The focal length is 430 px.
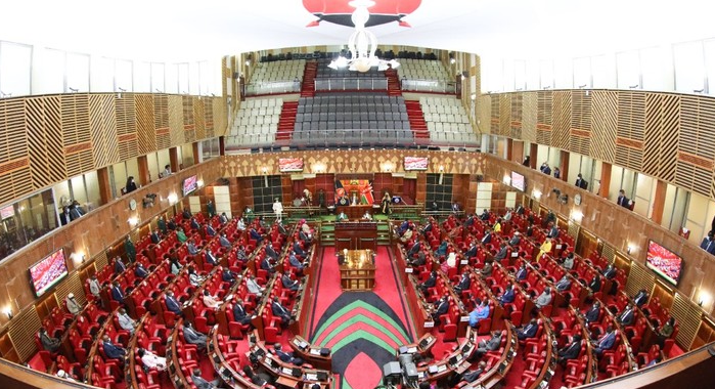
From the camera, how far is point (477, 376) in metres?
8.10

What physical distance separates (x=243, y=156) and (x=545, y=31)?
13.8 metres

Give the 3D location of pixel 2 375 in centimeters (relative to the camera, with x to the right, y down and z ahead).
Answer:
(-435, 221, 516)

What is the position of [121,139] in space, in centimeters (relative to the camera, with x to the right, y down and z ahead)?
(-682, -158, 1213)

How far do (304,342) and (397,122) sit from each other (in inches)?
616

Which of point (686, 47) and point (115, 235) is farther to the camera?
point (115, 235)

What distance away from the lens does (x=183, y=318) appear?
1021 cm

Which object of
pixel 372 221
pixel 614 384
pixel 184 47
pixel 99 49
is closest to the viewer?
pixel 614 384

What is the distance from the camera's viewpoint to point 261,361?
8.39 m

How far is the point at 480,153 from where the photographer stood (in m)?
20.5

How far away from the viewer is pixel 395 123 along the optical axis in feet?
74.8

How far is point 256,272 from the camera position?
13263mm

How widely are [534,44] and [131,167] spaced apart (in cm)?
1443

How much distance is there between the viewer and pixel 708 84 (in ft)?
29.9

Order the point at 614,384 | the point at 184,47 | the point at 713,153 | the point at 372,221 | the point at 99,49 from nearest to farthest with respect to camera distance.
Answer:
the point at 614,384, the point at 713,153, the point at 99,49, the point at 184,47, the point at 372,221

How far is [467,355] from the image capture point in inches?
341

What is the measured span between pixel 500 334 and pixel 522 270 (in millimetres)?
3828

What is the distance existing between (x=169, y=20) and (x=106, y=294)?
707cm

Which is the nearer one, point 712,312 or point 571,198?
point 712,312

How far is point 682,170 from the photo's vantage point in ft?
29.8

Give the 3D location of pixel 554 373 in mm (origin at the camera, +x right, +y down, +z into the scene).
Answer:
(3814, 3452, 8442)

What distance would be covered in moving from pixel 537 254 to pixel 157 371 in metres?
11.7

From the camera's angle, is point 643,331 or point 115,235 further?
point 115,235
